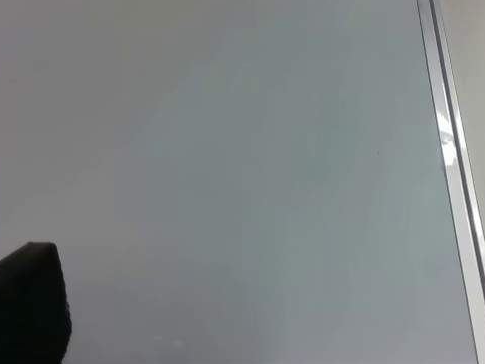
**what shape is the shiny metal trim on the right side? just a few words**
a long, straight, narrow strip

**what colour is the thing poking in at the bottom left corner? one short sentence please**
it's black.

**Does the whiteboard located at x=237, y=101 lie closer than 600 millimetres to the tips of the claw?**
Yes

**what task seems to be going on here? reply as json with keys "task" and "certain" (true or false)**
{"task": "possibly writing on or wiping a whiteboard", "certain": false}

